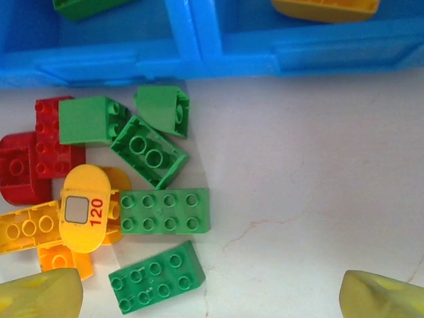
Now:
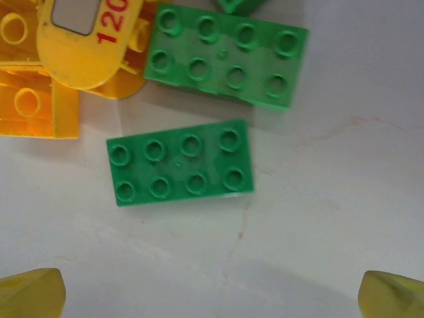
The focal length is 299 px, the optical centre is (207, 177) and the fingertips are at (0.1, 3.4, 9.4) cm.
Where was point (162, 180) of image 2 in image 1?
[144, 293]
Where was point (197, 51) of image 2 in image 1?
[146, 214]
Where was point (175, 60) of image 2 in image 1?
[136, 221]
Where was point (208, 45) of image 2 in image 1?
[151, 208]
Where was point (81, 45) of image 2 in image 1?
[82, 229]
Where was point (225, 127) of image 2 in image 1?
[171, 253]
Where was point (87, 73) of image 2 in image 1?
[88, 244]
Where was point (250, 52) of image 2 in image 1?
[174, 208]
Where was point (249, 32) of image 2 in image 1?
[170, 198]
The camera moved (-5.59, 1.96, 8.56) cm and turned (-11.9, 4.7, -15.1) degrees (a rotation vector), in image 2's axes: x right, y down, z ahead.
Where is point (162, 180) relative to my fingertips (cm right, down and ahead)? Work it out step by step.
In image 1: (144, 293)
Lens distortion: small
Without the rotation = (144, 293) rotated by (11.9, -4.7, 15.1) degrees = (102, 206)
Shift in x = 102 - 162 = -60 px
Pixels from centre = 102 - 207 = -105 px
Depth = (focal length · move right - pixels from centre · move ahead) / shift = (299 · (-5.59) - (-105) · 8.56) / (-60) = (-1671.41 - (-898.8)) / (-60) = -772.61 / (-60) = 12.9 cm
Right of the camera = (x - centre x) · depth / focal length = (162 - 207) · 12.9 / 299 = -1.9 cm
Down from the camera = (y - centre y) · depth / focal length = (180 - 177) · 12.9 / 299 = 0.1 cm
From the fingertips = (right, down, depth) - fingertips = (-1.9, 0.1, 12.9) - (0.1, 3.4, 9.4) = (-2.0, -3.3, 3.5) cm
Would closing now pinch that exact spot? no
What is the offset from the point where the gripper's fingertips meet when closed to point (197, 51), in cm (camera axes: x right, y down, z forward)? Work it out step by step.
In image 1: (146, 214)
Lens distortion: small
Without the rotation = (146, 214) rotated by (11.9, -4.7, 15.1) degrees = (121, 132)
Shift in y = 132 - 51 = 81 px
Pixels from centre = 132 - 177 = -45 px
Depth = (focal length · move down - pixels from centre · move ahead) / shift = (299 · 1.96 - (-45) · 8.56) / 81 = (586.04 - (-385.2)) / 81 = 971.24 / 81 = 12.0 cm
Right of the camera = (x - centre x) · depth / focal length = (197 - 207) · 12.0 / 299 = -0.4 cm
Down from the camera = (y - centre y) · depth / focal length = (51 - 177) · 12.0 / 299 = -5.1 cm
From the fingertips = (right, down, depth) - fingertips = (-0.4, -5.1, 12.0) - (0.1, 3.4, 9.4) = (-0.5, -8.5, 2.6) cm
Would closing now pinch that exact spot? no
